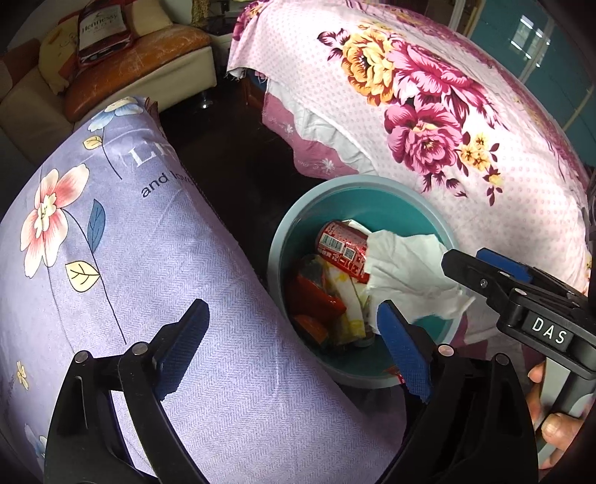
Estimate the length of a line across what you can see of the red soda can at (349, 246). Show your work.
Actual size ≈ 5.9 cm
Endpoints: (336, 267), (360, 231)
Apparent size = √((360 - 336)² + (267 - 231)²) = 43 px
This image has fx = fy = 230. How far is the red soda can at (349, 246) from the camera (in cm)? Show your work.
Distance from the camera = focal length · actual size / apparent size = 230 · 5.9 / 43 = 31.6 cm
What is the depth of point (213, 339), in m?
0.138
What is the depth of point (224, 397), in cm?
12.4
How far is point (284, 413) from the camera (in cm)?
12.2
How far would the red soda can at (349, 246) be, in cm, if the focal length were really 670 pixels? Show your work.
Distance from the camera = focal length · actual size / apparent size = 670 · 5.9 / 43 = 91.9 cm
